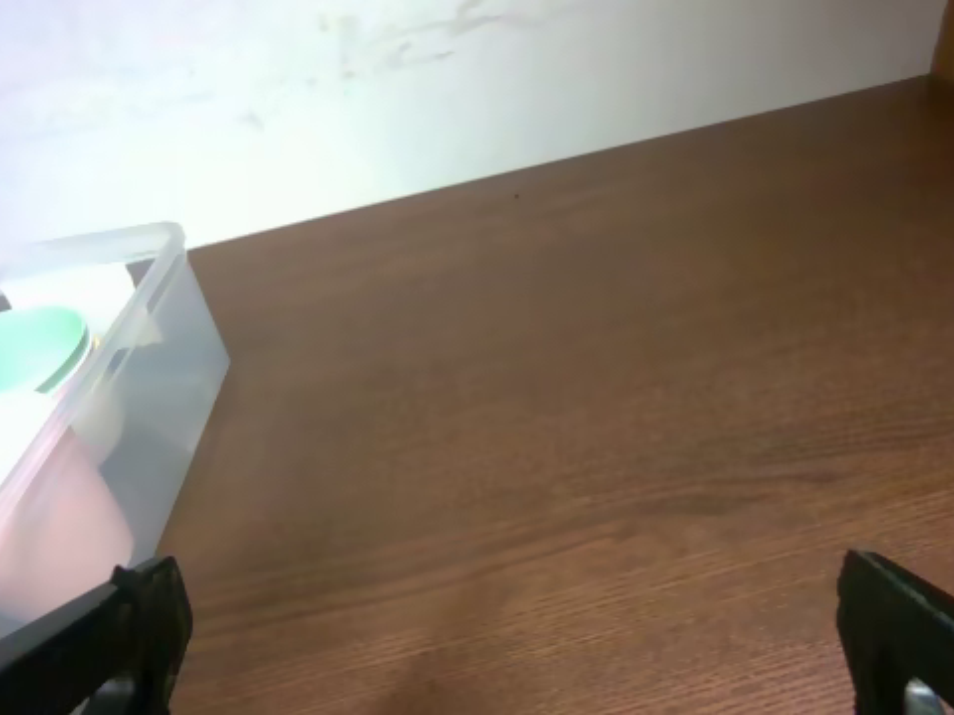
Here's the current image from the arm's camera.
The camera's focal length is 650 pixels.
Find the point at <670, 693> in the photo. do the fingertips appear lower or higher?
higher
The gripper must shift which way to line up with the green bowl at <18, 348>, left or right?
left
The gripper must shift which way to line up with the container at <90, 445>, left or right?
left
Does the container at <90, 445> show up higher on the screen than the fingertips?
yes
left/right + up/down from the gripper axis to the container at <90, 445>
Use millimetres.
left 173 millimetres, down 77 millimetres
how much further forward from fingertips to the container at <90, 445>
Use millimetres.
158 millimetres
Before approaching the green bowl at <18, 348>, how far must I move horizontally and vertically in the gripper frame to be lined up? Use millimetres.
left 289 millimetres, down 85 millimetres
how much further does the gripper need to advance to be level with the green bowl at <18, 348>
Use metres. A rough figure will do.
0.28 metres
